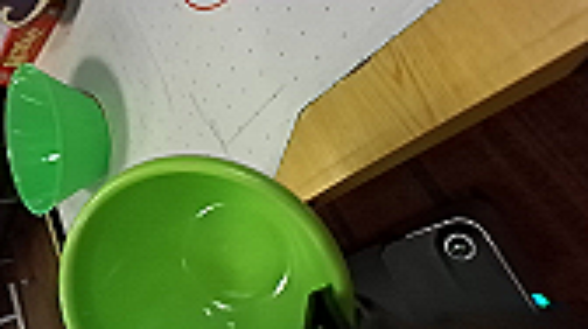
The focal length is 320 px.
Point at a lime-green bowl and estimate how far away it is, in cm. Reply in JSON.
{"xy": [201, 250], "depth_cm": 15.1}
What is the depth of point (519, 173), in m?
0.813
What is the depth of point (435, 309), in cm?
67.5
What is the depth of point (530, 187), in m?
0.803
